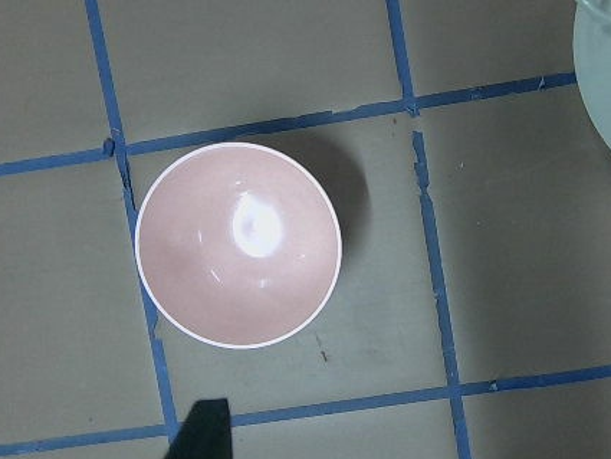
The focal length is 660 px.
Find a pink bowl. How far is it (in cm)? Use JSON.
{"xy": [237, 238], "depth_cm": 53.7}
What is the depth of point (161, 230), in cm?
49.7
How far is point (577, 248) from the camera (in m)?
0.532
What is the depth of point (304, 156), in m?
0.536
